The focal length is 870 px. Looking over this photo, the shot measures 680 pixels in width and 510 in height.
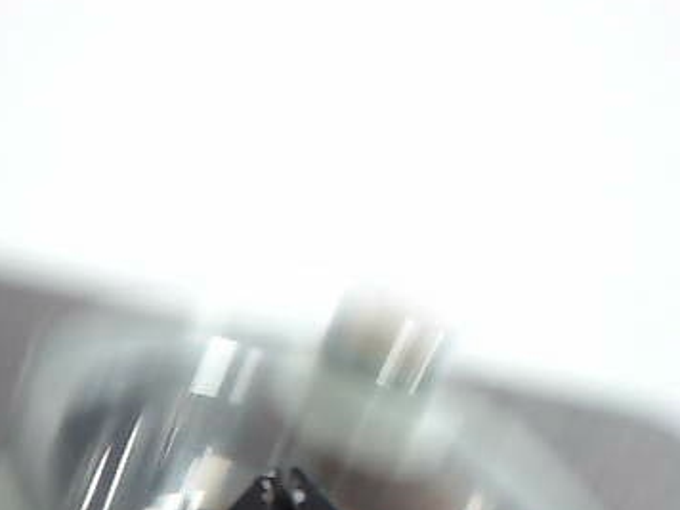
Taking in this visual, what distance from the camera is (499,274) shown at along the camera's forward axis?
1029mm

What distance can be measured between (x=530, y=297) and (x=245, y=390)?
0.72 metres

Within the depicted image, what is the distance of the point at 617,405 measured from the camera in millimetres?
1083

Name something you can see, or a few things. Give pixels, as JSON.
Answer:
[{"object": "lidded steamer", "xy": [289, 455]}]

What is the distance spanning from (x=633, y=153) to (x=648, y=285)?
189mm

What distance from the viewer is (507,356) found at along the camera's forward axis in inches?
42.64

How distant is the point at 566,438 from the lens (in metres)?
0.88

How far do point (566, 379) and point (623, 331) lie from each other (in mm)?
103

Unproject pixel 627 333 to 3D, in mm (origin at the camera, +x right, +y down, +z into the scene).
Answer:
(371, 103, 1148)

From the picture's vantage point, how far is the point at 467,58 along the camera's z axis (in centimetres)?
90.4

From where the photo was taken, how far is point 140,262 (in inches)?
33.16

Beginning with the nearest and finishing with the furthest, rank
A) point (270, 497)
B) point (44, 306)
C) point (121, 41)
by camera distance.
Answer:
point (270, 497) < point (44, 306) < point (121, 41)

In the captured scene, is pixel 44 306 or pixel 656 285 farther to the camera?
pixel 656 285

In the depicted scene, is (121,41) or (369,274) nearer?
(121,41)

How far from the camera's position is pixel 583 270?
3.532 feet

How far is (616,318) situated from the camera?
113.0cm

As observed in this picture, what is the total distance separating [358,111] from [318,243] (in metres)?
0.14

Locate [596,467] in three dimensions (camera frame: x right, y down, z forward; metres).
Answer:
(0.245, 0.203, 0.835)
